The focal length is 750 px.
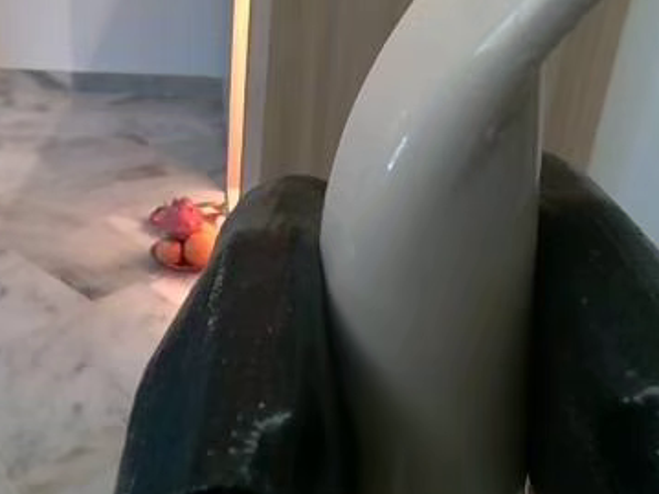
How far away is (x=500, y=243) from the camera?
64 mm

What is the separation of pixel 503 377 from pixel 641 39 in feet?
3.304

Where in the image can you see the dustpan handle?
(470, 149)

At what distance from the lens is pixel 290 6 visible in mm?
889

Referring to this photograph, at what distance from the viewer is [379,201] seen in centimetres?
6.4

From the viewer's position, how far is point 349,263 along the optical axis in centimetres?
6.8

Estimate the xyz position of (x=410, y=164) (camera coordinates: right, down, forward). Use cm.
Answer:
(0.7, -0.7, 6.1)

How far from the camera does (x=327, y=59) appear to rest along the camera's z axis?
932 millimetres

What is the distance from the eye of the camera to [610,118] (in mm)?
1006

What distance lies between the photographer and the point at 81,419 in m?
1.173

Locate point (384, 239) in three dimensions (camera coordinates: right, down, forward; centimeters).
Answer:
(0.5, -0.1, 6.4)

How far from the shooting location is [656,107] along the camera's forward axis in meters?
0.958
